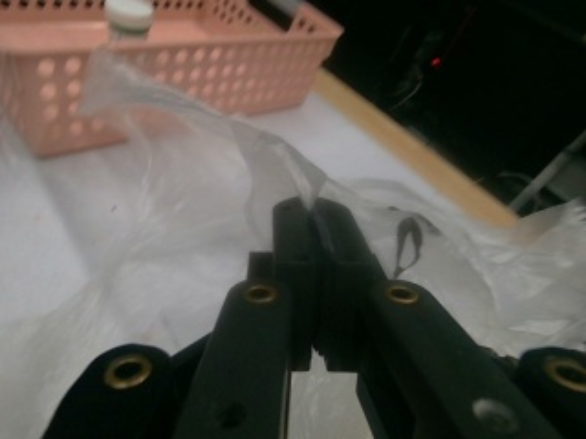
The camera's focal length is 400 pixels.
(1) Which one's nearer, the spot at column 328, row 216 or the spot at column 491, row 83?
Solution: the spot at column 328, row 216
(2) Find the distance between the spot at column 140, row 229 and the camera. I need it in centimetres. Round it. Spell it out.
Solution: twenty-five centimetres
(3) Where along the depth axis is the spot at column 575, row 50, counting from the camera? I need it in centimetres. Round it. Spell it out.
Solution: eighty-six centimetres
(4) Which is the more distant of the spot at column 295, row 304 and the spot at column 233, row 22?
Solution: the spot at column 233, row 22
(5) Give the depth of the spot at column 579, row 86 relative to the camera. I need it in centimetres. Round it. Spell it out.
Solution: one hundred thirty-four centimetres
(6) What's the 3D distance the spot at column 579, row 86 to the spot at column 295, row 304? I need it in centimetres. Round it. Spell it out.
Solution: one hundred sixty-three centimetres
